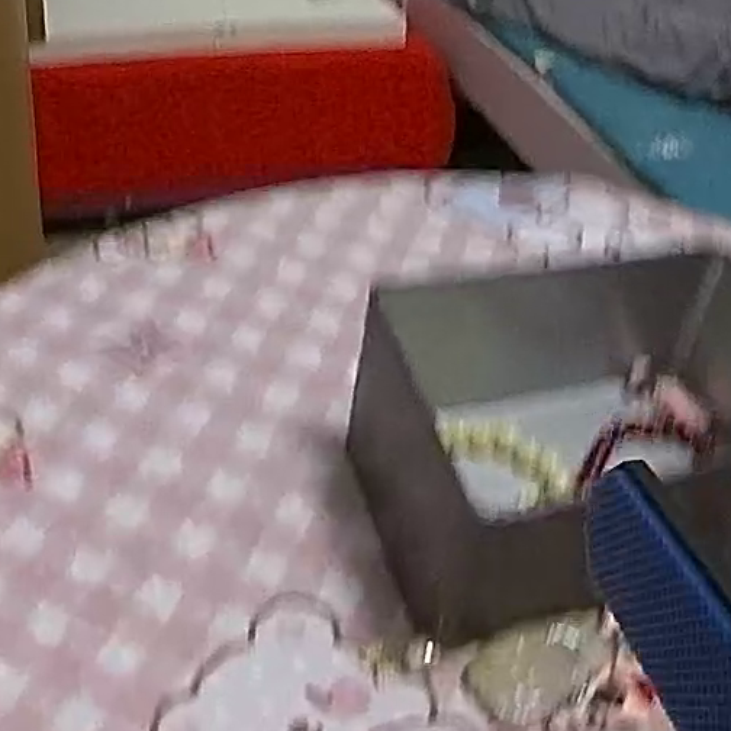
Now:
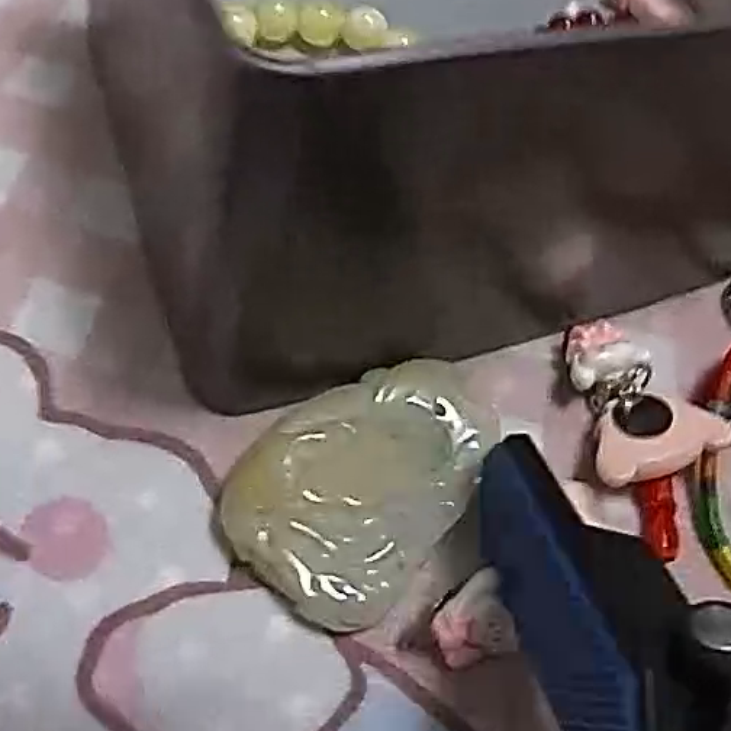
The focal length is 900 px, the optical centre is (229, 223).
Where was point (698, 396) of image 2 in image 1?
hidden
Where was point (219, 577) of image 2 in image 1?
[425, 716]
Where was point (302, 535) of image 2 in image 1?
[465, 698]
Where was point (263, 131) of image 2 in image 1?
[470, 522]
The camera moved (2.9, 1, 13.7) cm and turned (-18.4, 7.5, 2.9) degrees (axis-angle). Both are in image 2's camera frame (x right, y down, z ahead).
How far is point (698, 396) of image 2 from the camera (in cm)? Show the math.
Match in image 1: hidden, so can't triangulate
Estimated depth ≈ 13.7 cm
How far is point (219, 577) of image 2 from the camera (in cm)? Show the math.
Match in image 1: (425, 716)
Lens distortion: too large to triangulate
Estimated depth ≈ 11.5 cm
